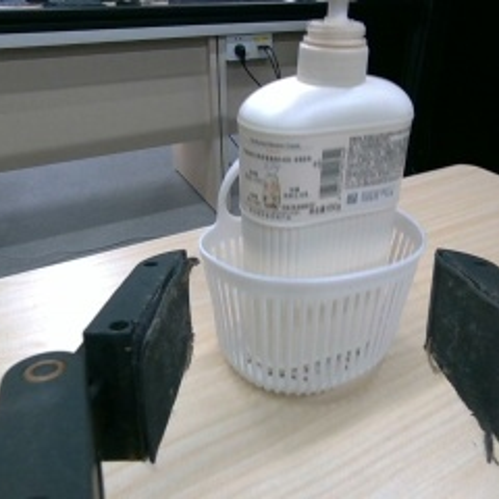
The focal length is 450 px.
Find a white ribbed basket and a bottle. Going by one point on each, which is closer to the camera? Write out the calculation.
White ribbed basket: at (306, 327), depth ~ 25.7 cm
Bottle: at (325, 121), depth ~ 22.0 cm
Comparison: 22.0 < 25.7
Closer: bottle
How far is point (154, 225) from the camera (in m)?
1.798
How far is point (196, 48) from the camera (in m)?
1.506
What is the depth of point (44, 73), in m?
1.337
